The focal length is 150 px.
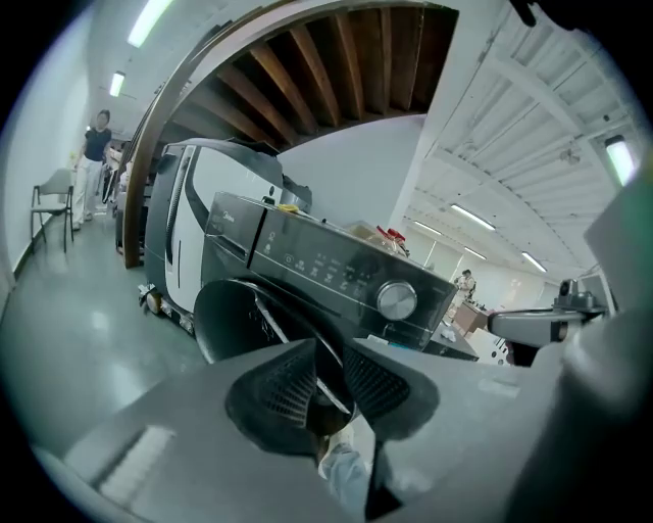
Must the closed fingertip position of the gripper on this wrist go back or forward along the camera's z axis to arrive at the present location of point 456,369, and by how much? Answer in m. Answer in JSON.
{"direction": "back", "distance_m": 0.071}

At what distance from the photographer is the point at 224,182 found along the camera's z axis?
50.2cm

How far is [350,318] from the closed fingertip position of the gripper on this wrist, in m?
0.156

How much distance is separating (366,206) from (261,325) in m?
1.453

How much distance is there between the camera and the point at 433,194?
293.3 centimetres

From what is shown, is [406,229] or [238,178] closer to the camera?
[238,178]

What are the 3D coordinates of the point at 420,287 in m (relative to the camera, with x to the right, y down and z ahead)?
(0.149, 0.039, 0.226)

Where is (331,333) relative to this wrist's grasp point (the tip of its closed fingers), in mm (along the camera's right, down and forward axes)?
(-4, 76, 159)

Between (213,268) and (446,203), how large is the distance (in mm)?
4225

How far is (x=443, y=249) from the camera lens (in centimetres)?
449.4

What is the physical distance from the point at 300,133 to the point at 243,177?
1400mm

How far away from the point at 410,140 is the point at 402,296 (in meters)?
1.784

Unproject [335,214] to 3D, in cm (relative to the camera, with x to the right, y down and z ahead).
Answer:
(6.4, -49.3, 149.9)

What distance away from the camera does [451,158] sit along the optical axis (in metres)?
1.673

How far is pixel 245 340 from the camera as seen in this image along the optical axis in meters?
0.275

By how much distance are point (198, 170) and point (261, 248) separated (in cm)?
55.6

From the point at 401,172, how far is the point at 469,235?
4.242 m

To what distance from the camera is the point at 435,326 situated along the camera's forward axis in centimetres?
23.1

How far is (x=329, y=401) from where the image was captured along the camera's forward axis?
0.235 metres

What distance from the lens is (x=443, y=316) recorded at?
0.750ft

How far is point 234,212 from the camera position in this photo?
0.302 meters

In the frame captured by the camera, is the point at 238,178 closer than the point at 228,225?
No

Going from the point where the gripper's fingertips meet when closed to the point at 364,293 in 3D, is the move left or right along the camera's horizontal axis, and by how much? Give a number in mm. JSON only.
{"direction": "right", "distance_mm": 51}

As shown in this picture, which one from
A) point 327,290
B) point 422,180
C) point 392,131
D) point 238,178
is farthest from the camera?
point 422,180

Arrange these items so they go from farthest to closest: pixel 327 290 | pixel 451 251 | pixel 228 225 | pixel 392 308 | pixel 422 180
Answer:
pixel 451 251
pixel 422 180
pixel 228 225
pixel 327 290
pixel 392 308

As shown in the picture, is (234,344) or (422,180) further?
(422,180)

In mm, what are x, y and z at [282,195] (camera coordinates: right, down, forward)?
(-355, -516, 1092)
